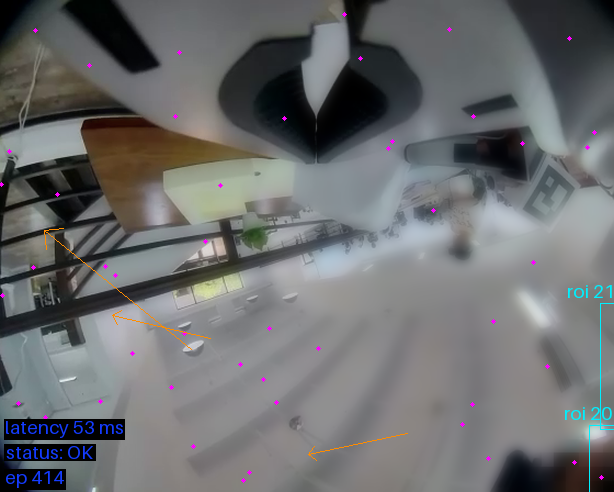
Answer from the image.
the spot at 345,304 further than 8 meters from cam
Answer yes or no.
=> no
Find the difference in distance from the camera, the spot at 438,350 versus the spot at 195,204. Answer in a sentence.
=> That's about 1.85 meters.
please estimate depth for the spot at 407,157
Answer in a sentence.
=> The camera is 0.15 meters from the spot at 407,157.
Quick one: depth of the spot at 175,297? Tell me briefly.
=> Somewhere near 4.81 meters.
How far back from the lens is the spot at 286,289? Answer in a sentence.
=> That's 6.14 meters.
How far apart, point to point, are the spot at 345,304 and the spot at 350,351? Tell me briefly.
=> approx 1.63 meters
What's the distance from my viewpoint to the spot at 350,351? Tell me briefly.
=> Close to 3.43 meters.
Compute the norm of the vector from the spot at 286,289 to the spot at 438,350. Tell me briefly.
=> Close to 5.02 meters.
